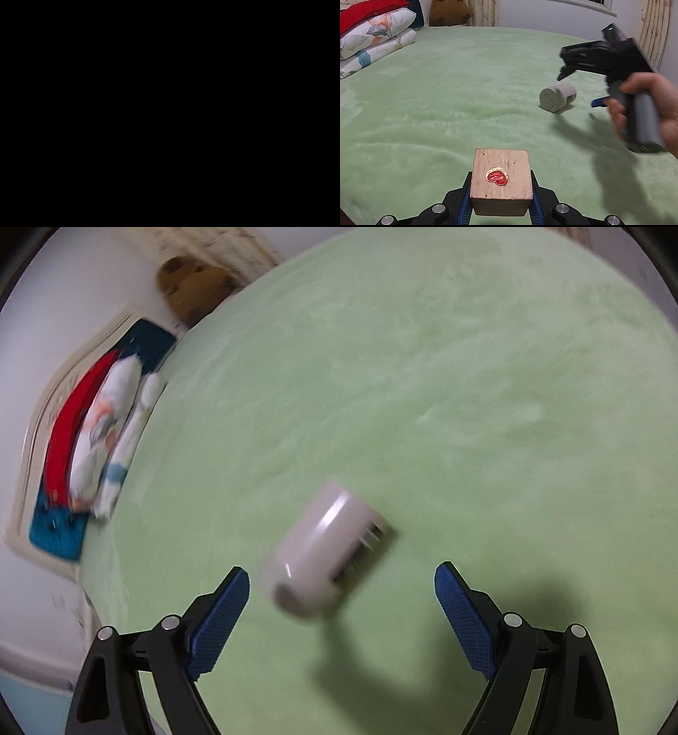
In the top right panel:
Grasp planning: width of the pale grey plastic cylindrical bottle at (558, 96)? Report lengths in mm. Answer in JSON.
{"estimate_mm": 47}

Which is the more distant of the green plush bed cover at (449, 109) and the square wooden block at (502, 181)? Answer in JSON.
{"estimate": "green plush bed cover"}

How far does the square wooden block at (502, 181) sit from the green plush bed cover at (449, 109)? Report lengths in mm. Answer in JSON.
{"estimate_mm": 266}

